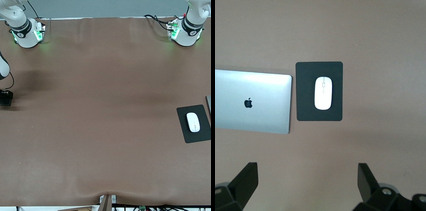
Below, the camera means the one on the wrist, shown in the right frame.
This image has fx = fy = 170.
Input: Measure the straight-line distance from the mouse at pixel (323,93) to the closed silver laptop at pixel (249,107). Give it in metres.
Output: 0.273 m.
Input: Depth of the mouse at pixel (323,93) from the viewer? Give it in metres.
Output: 0.589 m.
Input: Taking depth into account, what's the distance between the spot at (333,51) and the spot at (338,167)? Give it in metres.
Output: 0.421 m.
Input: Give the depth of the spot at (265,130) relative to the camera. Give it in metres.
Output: 0.619 m.
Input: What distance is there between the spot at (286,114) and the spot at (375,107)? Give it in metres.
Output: 0.315 m.
